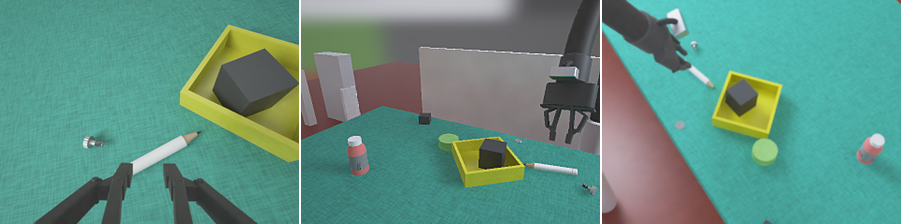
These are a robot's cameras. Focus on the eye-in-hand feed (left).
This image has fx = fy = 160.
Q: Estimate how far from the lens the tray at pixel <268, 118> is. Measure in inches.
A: Roughly 8.6 inches.
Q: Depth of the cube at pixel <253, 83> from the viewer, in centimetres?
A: Roughly 18.0 centimetres.
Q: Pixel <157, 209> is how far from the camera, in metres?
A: Roughly 0.195 metres.
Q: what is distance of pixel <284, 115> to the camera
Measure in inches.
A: Roughly 8.5 inches.
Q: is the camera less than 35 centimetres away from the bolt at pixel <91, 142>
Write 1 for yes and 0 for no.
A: 1
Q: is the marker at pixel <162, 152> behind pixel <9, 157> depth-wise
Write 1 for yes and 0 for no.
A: 0
